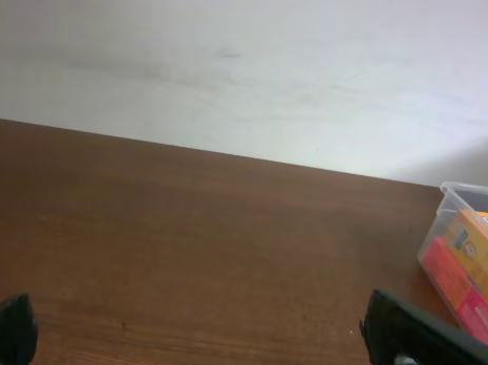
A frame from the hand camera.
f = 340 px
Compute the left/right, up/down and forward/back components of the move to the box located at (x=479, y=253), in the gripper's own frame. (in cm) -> right: 26.5 cm, down: 12.5 cm and forward: 19.4 cm
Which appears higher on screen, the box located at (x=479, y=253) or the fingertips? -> the box located at (x=479, y=253)
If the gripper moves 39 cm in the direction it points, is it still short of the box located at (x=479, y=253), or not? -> no
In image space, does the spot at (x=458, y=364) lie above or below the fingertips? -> below
